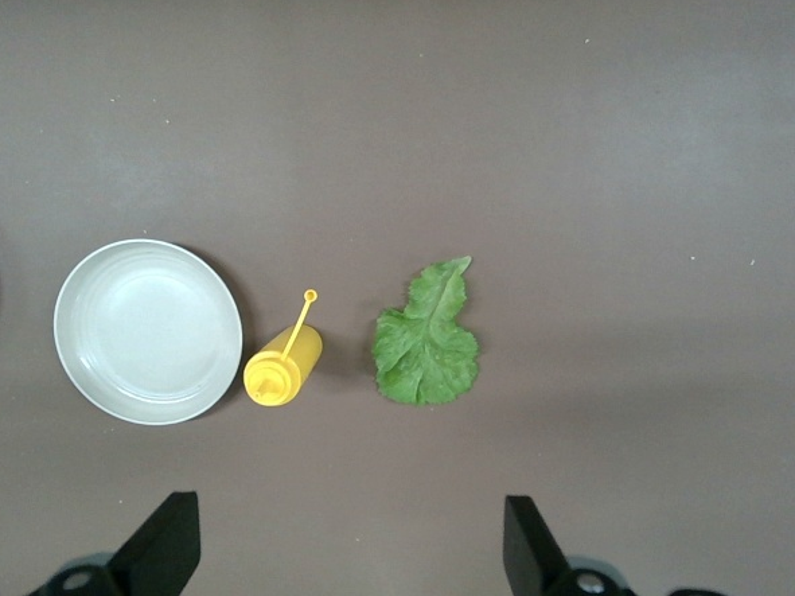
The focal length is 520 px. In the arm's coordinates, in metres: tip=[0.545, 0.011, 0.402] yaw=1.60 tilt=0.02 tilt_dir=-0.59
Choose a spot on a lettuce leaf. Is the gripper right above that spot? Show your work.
Lettuce leaf: at (424, 355)
Going straight down, the gripper lands at: (381, 326)
Gap right in the image: about 0.045 m
Gap up in the image: about -0.032 m
Image right, in the arm's axes = (cos(yaw), sin(yaw)) = (cos(1.60), sin(1.60)) = (-0.029, 1.000)
Image up, in the arm's axes = (-sin(yaw), cos(yaw)) = (-1.000, -0.029)
Move = gap right * image right + gap up * image up = 0.045 * (-0.029, 1.000) + (-0.032) * (-1.000, -0.029) = (0.031, 0.046) m
New position = tip + move = (0.545, 0.011) + (0.031, 0.046) = (0.576, 0.057) m
Length of the move = sqrt(0.031^2 + 0.046^2) = 0.055 m
Lined up (within 0.02 m)? 0.055 >= 0.02, so no
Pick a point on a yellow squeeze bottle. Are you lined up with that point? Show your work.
Yellow squeeze bottle: at (277, 370)
Going straight down, the gripper lands at: (381, 326)
Gap right in the image: about -0.079 m
Gap up in the image: about -0.015 m
Image right, in the arm's axes = (cos(yaw), sin(yaw)) = (cos(1.60), sin(1.60)) = (-0.029, 1.000)
Image up, in the arm's axes = (-sin(yaw), cos(yaw)) = (-1.000, -0.029)
Move = gap right * image right + gap up * image up = -0.079 * (-0.029, 1.000) + (-0.015) * (-1.000, -0.029) = (0.017, -0.079) m
New position = tip + move = (0.545, 0.011) + (0.017, -0.079) = (0.562, -0.068) m
Length of the move = sqrt(0.017^2 + (-0.079)^2) = 0.081 m
Lined up (within 0.02 m)? 0.081 >= 0.02, so no
